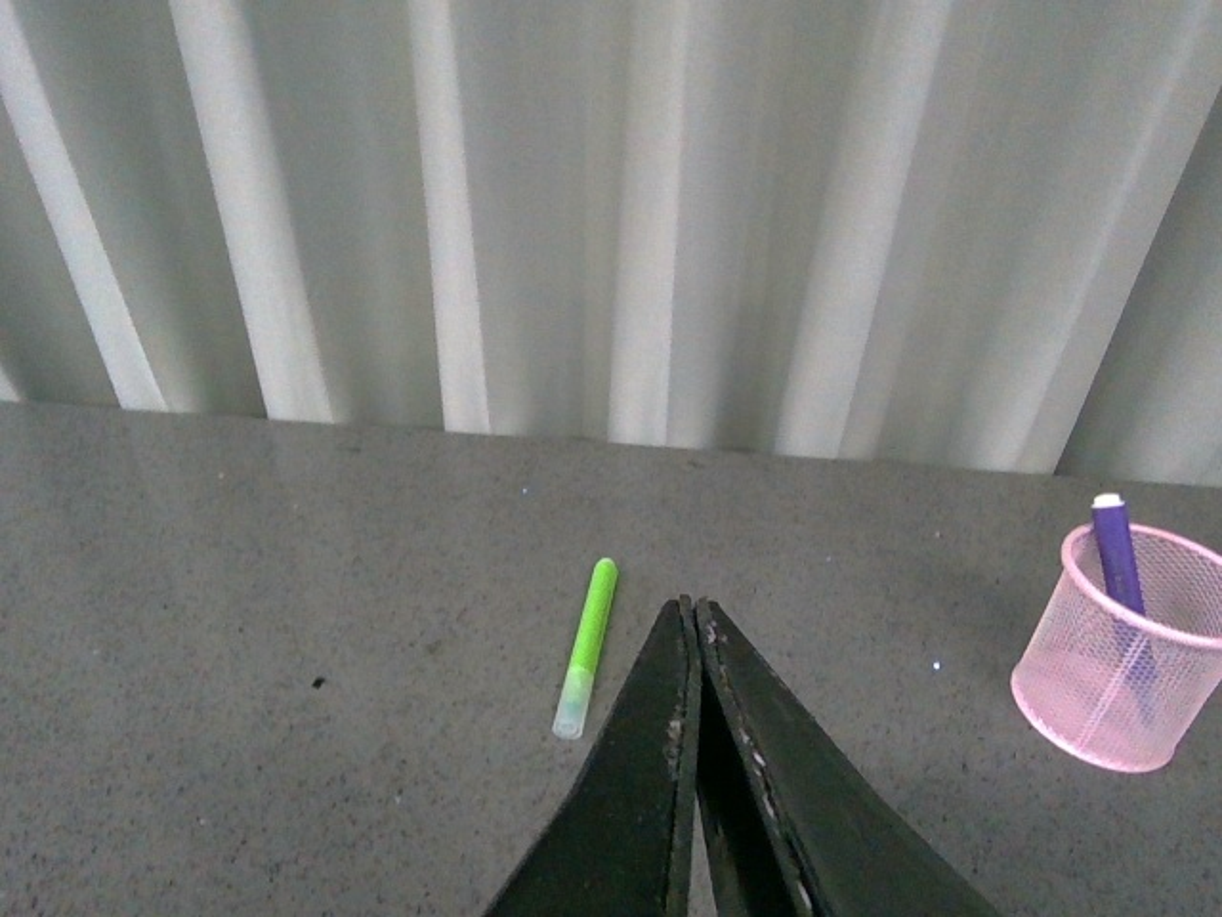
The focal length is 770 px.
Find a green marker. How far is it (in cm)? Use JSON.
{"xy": [583, 663], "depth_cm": 42.1}
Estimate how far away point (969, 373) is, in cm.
65.0
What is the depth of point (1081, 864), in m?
0.349
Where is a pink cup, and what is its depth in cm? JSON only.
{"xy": [1114, 682], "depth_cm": 37.1}
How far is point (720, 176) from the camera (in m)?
0.539
